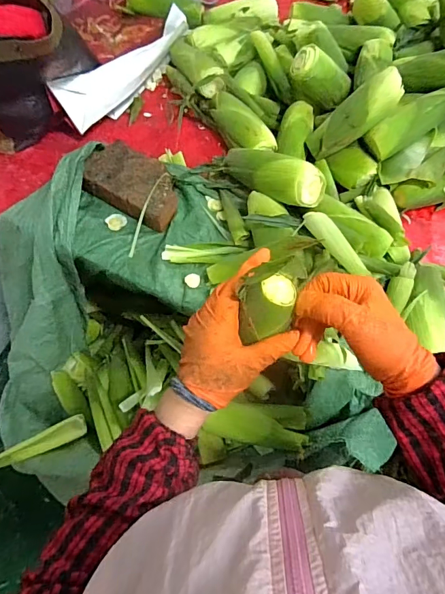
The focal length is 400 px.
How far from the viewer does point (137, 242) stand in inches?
27.59

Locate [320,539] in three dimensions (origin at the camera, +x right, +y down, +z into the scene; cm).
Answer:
(6.0, 14.7, 24.6)

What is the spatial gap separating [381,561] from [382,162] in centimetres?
68.9

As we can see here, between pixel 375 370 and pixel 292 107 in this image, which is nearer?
pixel 375 370

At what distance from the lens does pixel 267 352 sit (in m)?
0.369

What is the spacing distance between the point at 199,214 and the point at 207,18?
1.840 feet

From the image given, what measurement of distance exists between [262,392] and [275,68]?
0.662 m

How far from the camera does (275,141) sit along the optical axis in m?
0.763

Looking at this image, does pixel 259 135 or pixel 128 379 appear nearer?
pixel 259 135

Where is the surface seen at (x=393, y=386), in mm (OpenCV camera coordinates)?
(148, 77, 341)

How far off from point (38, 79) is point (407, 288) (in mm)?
728

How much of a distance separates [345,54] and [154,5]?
481mm

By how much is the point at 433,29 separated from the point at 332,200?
19.75 inches

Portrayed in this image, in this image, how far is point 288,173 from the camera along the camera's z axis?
25.12 inches

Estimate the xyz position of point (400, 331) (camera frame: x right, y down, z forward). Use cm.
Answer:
(15.0, 2.8, 33.1)

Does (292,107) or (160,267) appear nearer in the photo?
(160,267)

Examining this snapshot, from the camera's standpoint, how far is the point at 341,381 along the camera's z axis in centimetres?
61.5

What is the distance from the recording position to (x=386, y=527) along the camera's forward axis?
0.254 m

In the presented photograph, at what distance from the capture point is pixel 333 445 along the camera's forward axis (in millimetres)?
638

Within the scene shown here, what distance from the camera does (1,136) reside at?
2.440ft

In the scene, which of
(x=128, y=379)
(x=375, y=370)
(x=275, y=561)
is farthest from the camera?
(x=128, y=379)

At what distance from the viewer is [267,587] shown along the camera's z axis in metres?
0.228

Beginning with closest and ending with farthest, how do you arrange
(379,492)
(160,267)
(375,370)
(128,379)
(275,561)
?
(275,561) → (379,492) → (375,370) → (160,267) → (128,379)
